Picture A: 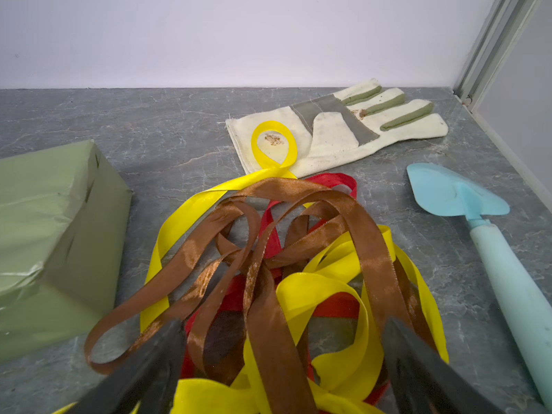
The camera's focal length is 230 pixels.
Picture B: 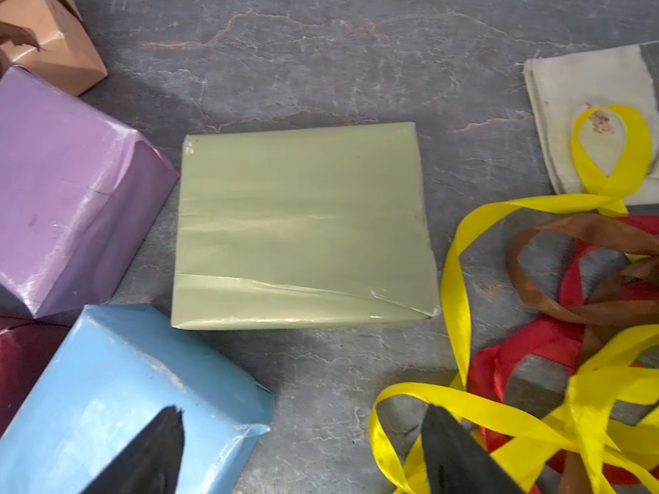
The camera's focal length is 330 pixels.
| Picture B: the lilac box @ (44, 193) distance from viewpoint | 213 mm |
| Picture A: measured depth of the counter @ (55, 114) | 370 mm |
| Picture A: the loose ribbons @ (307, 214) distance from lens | 201 mm |
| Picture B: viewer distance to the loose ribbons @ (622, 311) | 259 mm |
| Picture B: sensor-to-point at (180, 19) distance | 336 mm |
